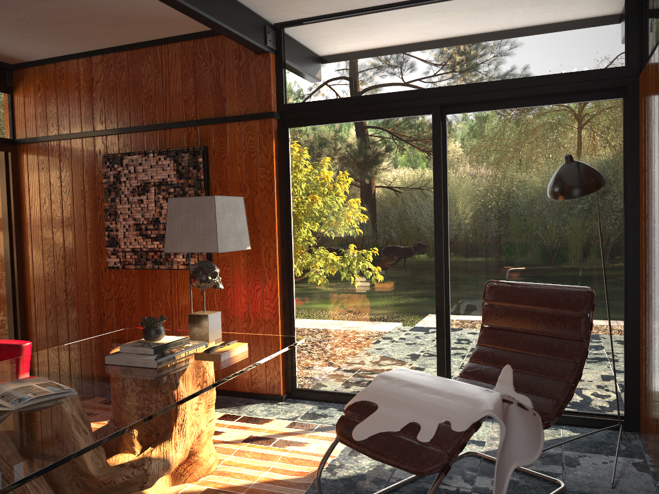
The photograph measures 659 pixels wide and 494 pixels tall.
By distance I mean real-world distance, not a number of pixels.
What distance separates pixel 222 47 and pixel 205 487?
2.82m

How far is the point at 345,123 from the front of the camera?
374 cm

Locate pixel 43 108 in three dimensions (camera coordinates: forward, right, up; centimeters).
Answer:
(458, -230, 111)

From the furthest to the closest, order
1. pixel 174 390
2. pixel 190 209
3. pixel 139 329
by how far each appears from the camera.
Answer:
1. pixel 139 329
2. pixel 190 209
3. pixel 174 390

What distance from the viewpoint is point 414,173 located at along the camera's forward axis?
3.59 m

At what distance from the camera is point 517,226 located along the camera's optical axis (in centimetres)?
342

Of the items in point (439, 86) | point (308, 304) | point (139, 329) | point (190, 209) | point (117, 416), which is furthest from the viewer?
point (308, 304)

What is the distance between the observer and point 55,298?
15.2ft

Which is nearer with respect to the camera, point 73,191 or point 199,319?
point 199,319

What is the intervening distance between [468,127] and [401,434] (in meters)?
2.06

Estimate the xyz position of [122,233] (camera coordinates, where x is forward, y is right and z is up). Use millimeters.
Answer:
(4270, -1548, 104)

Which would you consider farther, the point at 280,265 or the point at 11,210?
the point at 11,210

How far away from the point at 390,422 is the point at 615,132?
215 cm

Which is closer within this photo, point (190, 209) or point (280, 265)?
point (190, 209)

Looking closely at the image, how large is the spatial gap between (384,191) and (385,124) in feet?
1.39

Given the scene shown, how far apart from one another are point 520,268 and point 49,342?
3726mm

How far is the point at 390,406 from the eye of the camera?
230 cm

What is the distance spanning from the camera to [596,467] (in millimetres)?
2759

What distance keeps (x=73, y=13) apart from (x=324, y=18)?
62.6 inches

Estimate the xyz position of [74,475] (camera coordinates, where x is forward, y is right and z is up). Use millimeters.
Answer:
(2170, -968, -867)

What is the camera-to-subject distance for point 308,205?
3866mm

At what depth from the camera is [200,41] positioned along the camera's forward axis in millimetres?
4015

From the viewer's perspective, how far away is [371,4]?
3.58 metres
